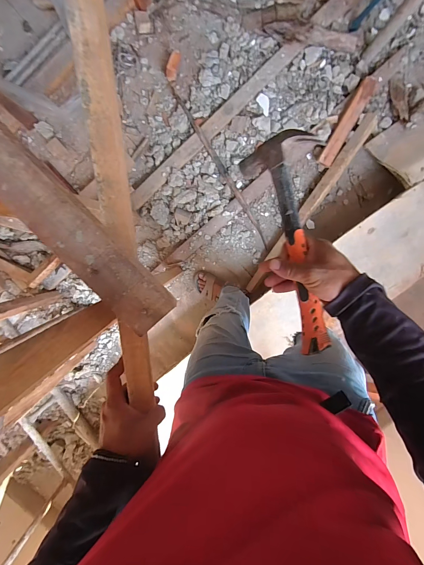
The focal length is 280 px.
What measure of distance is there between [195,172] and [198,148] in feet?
0.320

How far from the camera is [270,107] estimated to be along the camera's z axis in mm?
1095

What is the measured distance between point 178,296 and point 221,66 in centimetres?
95.6

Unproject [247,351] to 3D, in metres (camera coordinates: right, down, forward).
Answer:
(0.077, 0.151, 0.604)

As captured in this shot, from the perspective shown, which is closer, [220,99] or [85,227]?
[85,227]

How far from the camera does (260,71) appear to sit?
1091mm

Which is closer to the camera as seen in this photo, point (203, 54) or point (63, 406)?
point (203, 54)

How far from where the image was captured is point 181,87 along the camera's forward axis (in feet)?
3.664

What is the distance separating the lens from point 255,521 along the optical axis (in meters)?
0.176

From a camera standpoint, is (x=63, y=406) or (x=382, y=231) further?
(x=63, y=406)

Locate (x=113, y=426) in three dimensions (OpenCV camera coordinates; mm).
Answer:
(-135, 197, 377)

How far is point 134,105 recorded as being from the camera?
3.728ft

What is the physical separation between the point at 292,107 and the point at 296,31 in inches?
10.48

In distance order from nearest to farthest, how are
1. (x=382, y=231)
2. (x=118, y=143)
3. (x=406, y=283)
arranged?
(x=118, y=143)
(x=382, y=231)
(x=406, y=283)

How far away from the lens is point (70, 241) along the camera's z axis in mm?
322

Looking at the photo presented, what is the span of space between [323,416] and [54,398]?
1.264 metres

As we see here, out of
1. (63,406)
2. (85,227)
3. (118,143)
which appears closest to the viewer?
(85,227)

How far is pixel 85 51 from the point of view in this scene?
330 mm

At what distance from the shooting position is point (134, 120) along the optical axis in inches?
44.95

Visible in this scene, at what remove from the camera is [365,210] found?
1.174 m

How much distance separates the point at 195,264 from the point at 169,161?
1.441ft

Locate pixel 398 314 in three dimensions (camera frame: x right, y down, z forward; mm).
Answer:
(208, 36, 308)

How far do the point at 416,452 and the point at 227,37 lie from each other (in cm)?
141.5
